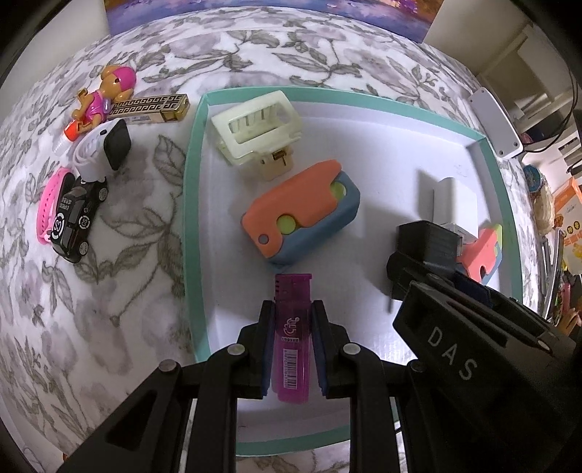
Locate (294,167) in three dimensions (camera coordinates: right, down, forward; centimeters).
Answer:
(0.3, -5.6, 14.4)

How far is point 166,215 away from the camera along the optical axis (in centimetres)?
13.0

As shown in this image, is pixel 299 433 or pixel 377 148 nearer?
pixel 299 433

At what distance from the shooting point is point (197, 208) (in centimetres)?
11.6

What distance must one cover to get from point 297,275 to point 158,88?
0.210 m

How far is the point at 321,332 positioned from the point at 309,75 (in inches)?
8.43

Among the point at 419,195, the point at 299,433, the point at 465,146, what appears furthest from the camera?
the point at 465,146

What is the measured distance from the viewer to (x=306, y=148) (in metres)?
0.148

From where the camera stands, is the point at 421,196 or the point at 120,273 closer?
the point at 120,273

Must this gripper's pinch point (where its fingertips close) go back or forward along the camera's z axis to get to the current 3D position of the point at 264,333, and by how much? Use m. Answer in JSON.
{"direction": "back", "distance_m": 0.044}

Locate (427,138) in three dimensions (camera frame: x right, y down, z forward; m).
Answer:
(0.137, -0.110, 0.171)

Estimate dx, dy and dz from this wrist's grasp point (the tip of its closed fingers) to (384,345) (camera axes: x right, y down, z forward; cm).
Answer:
(6.6, 3.2, 0.4)

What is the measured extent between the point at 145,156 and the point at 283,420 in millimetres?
215

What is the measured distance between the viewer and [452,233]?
4.60 inches

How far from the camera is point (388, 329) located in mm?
136

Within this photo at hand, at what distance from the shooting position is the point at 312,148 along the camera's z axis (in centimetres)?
14.8

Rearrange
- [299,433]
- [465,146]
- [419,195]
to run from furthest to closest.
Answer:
[465,146] → [419,195] → [299,433]

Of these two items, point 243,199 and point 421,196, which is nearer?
point 243,199

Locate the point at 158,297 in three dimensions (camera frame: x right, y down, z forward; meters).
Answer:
(-0.083, 0.030, 0.122)

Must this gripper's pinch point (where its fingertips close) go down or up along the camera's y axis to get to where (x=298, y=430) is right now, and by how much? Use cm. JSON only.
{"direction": "down", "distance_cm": 8.4}

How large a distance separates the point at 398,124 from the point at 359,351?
0.189 meters

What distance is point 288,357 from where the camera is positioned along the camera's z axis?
11.0cm

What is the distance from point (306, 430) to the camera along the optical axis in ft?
0.361

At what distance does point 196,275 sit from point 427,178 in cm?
19.2

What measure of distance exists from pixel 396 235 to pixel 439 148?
0.396ft

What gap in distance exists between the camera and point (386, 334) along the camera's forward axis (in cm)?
13.6

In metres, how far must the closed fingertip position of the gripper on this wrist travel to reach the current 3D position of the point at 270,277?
0.022
